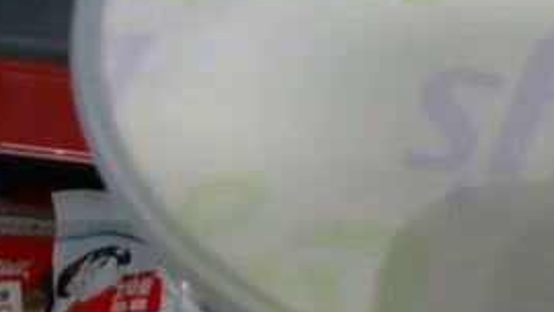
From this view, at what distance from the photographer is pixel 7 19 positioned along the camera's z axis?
317 mm

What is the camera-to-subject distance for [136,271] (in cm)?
67.6

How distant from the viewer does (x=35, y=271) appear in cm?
69.7

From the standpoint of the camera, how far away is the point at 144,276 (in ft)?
2.211

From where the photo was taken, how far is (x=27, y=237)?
73.2 centimetres

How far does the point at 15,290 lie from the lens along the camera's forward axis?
680 mm

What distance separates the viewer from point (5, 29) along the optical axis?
0.308 m

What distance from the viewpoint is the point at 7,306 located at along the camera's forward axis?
0.676 metres
